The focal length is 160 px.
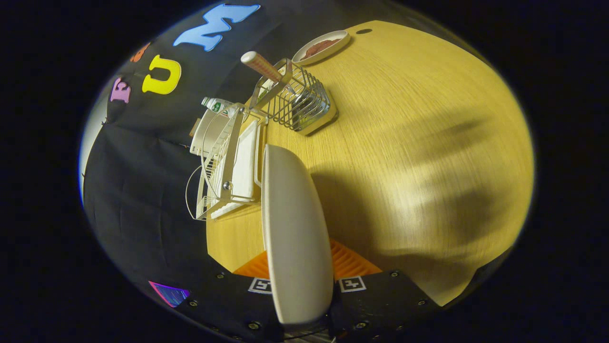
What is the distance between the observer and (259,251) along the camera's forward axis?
0.25 m

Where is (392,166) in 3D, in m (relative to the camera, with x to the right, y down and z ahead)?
(0.076, -0.012, 0.129)

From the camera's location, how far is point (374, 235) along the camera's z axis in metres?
0.12

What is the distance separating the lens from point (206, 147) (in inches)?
18.35

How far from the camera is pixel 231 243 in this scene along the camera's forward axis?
356 mm

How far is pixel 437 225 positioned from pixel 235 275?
5.74 inches

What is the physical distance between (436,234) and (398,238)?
0.111ft

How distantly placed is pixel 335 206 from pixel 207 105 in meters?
0.55

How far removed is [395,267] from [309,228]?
96 millimetres

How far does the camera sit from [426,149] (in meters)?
0.11

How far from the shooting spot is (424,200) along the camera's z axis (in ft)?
0.33

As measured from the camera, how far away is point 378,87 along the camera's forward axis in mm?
161

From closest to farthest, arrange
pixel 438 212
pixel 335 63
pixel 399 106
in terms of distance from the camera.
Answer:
1. pixel 438 212
2. pixel 399 106
3. pixel 335 63

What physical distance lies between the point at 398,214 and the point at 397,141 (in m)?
0.08

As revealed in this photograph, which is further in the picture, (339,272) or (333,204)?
(333,204)

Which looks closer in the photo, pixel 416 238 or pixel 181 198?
pixel 416 238

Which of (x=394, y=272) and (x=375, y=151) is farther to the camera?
(x=375, y=151)

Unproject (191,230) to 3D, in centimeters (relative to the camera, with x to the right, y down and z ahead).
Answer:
(-77.8, 39.7, 75.2)

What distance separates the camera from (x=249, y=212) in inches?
12.22

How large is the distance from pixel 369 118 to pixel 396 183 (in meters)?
0.09

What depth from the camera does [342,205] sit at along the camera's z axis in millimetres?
157

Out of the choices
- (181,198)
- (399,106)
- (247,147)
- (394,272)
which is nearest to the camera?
(394,272)

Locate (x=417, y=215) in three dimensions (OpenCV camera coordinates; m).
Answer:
(0.088, 0.035, 0.100)
